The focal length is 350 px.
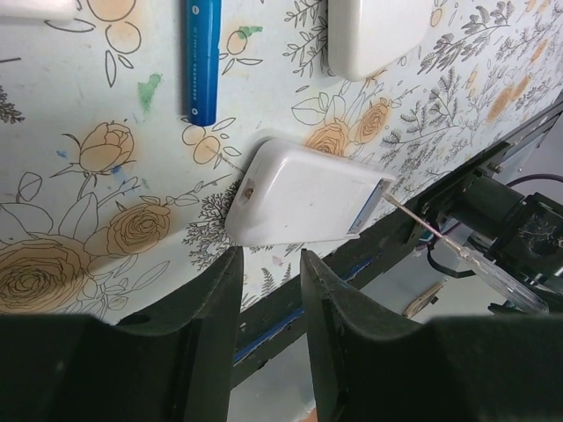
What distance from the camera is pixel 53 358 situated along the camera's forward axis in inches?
1.23

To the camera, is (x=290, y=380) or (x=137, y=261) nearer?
(x=137, y=261)

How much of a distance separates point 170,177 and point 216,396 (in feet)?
0.28

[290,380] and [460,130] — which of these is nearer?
[460,130]

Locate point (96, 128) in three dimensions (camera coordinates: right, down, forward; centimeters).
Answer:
(-5.6, -2.7, 10.7)

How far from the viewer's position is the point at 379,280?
437 millimetres

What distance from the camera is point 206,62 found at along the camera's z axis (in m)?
0.11

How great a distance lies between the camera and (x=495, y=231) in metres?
0.38

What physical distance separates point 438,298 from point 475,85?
79.3 cm

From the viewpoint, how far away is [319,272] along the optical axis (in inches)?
4.36

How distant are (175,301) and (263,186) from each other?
7.4 centimetres

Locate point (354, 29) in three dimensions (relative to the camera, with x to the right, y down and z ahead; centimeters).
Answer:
(3.0, -7.0, 12.9)

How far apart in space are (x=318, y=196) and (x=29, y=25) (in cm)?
13.4

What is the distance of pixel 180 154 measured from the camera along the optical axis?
133mm

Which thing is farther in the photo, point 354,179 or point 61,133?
point 354,179

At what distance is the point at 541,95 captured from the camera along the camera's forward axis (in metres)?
0.43

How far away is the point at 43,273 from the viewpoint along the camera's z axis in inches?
4.89

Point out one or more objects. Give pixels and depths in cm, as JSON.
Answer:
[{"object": "remote control", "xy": [303, 193], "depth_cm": 17.2}]
